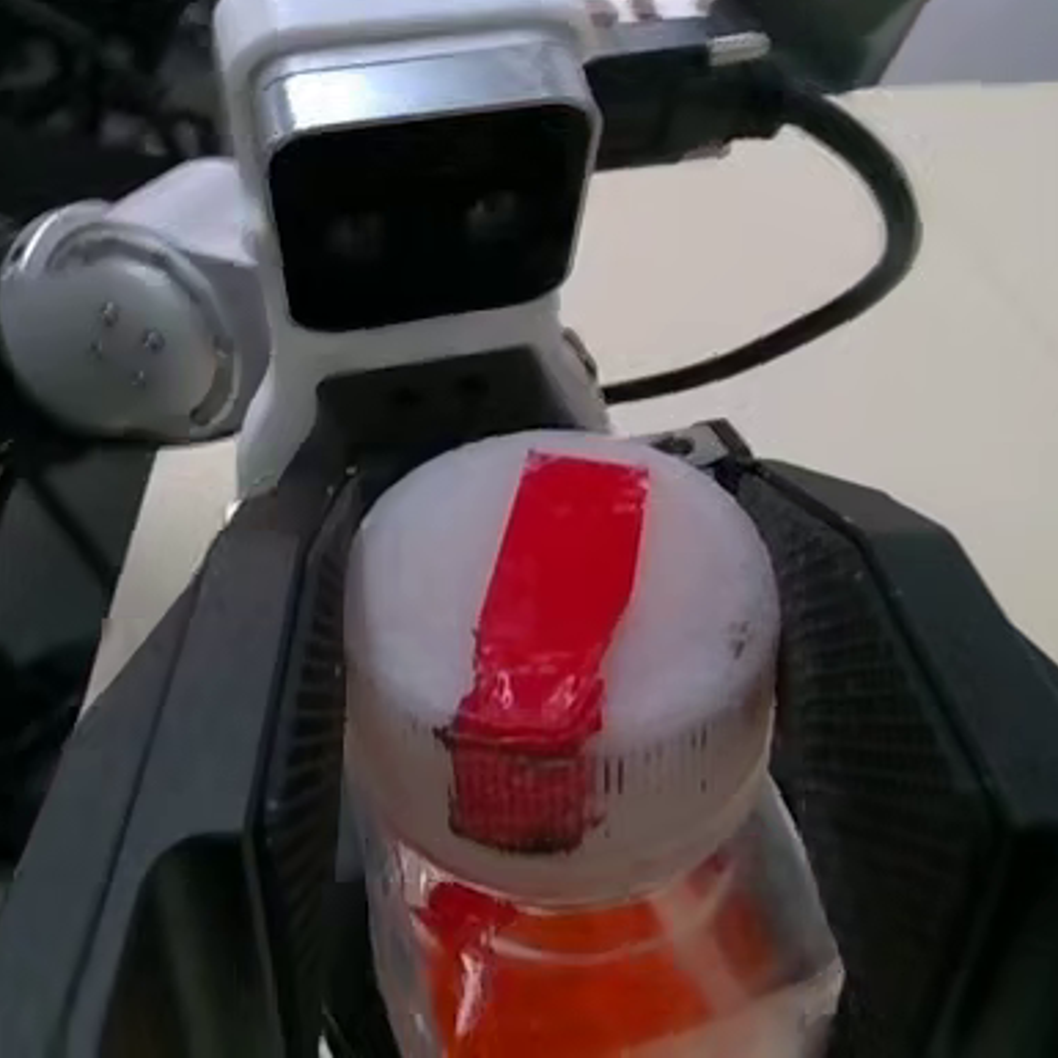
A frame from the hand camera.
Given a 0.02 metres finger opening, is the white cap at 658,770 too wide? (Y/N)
Y
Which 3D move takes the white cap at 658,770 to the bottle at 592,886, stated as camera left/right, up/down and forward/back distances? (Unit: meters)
left 0.004 metres; down 0.011 metres; forward 0.006 metres
